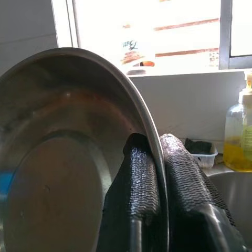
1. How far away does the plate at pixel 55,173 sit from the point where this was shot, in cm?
15.4 cm
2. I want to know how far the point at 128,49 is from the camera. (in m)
0.776 m
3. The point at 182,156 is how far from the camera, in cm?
7.4 cm
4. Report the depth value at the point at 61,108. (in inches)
6.7 in
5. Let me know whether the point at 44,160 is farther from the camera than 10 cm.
yes
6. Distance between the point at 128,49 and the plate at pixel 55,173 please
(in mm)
700 mm
